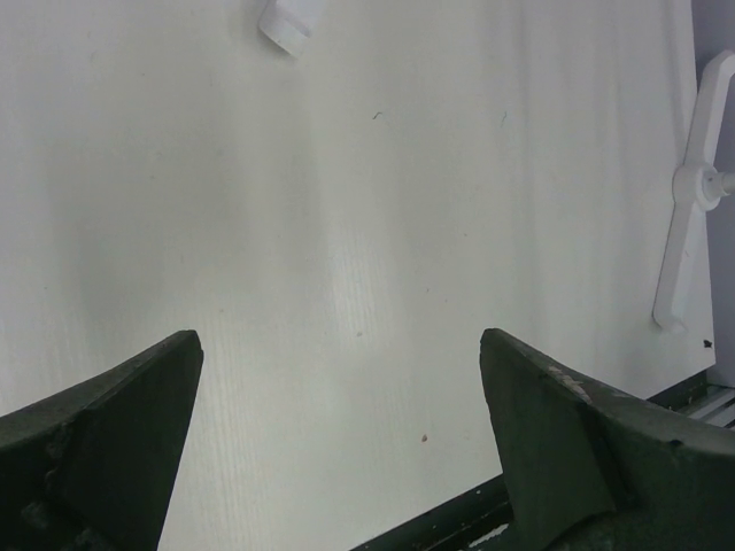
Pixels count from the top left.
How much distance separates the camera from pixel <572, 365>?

About 49.1 cm

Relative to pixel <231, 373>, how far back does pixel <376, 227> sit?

About 6.1 cm

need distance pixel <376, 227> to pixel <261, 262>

About 9.2 cm

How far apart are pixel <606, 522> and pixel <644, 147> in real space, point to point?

About 58.7 cm

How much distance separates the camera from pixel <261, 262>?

About 31.2 cm

